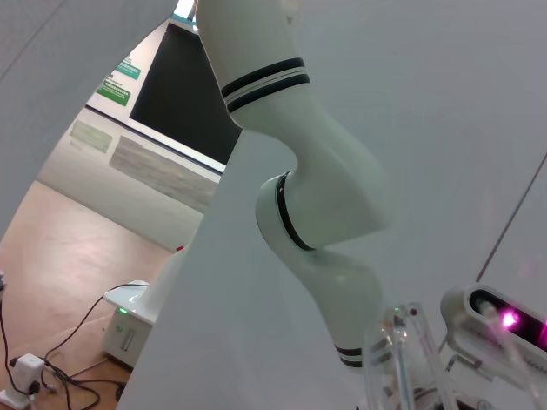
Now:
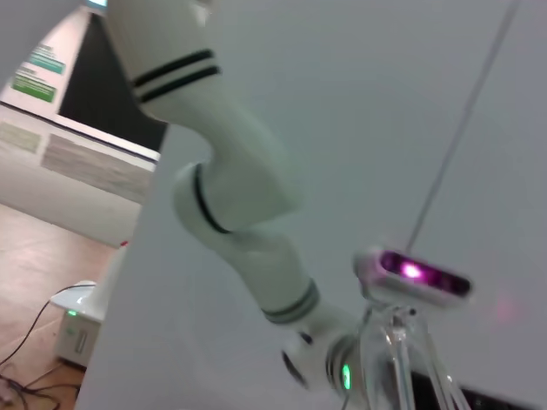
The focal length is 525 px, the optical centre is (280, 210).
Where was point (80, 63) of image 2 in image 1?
[156, 71]
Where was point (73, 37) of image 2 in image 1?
[150, 45]
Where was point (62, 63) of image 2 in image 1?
[138, 69]
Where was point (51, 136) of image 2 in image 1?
[122, 138]
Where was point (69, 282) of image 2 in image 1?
[123, 280]
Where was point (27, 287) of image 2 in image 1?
[83, 280]
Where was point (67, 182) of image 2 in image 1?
[131, 183]
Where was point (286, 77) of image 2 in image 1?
[362, 98]
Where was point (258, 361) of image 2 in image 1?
[304, 386]
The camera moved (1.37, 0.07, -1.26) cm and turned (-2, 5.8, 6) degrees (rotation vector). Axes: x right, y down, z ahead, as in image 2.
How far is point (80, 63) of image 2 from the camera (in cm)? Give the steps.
Match in image 1: (156, 71)
Lens distortion: small
Without the rotation = (156, 71) rotated by (2, -5.8, -6) degrees = (81, 64)
Disparity in x = 81 - 80 = 1 px, too small to triangulate
Estimated depth ~ 601.9 cm
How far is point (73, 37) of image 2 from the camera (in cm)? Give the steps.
Match in image 1: (150, 45)
Lens distortion: small
Without the rotation = (150, 45) rotated by (2, -5.8, -6) degrees = (72, 37)
Disparity in x = 72 - 73 = -1 px, too small to triangulate
Estimated depth ~ 607.2 cm
